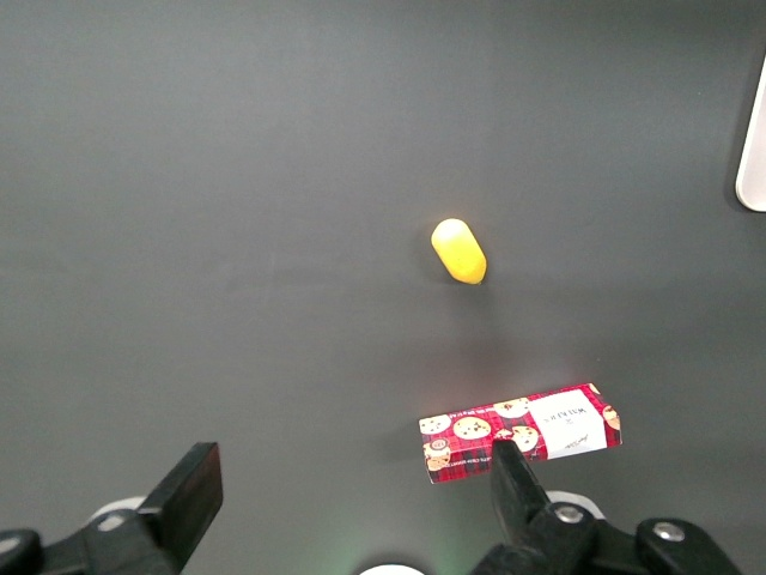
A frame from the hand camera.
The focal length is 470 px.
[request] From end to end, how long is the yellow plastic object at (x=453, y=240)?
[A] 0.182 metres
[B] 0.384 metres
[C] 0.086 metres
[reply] C
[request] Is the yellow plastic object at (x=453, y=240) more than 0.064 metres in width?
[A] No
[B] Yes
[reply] A
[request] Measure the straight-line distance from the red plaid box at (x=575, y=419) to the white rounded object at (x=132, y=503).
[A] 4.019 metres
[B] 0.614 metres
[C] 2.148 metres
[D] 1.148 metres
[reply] B
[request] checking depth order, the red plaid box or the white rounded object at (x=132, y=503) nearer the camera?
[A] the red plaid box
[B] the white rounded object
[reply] A
